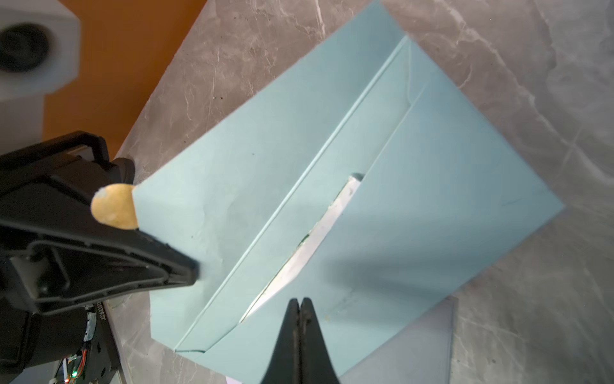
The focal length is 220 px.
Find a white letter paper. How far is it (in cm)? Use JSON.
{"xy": [316, 240], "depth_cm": 10.9}
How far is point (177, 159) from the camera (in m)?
0.097
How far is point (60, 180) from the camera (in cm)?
10.3
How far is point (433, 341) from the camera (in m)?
0.151
